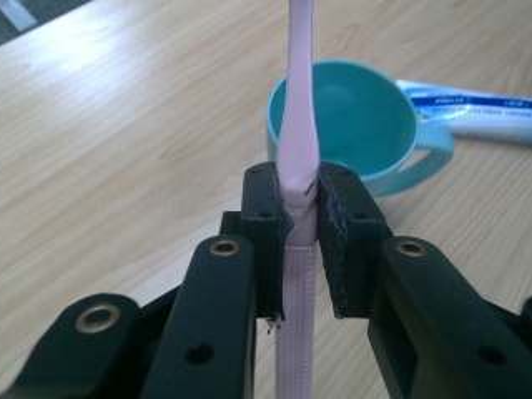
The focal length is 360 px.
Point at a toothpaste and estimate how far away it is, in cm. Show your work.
Position in the image: (482, 115)
Edges: (508, 140), (513, 98)
Apparent span = √((513 − 508)² + (140 − 98)²) = 42 px
Actual span ≈ 3.5 cm
Depth = focal length × actual span ÷ apparent span = 360 × 3.5 ÷ 42 = 30.0 cm
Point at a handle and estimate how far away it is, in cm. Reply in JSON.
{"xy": [434, 137], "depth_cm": 21.6}
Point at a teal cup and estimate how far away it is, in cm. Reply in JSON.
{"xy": [373, 132], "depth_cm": 25.4}
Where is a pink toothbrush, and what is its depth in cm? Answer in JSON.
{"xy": [296, 152], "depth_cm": 10.4}
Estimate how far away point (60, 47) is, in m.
0.353
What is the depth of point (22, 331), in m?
0.242
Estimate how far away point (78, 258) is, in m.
0.265
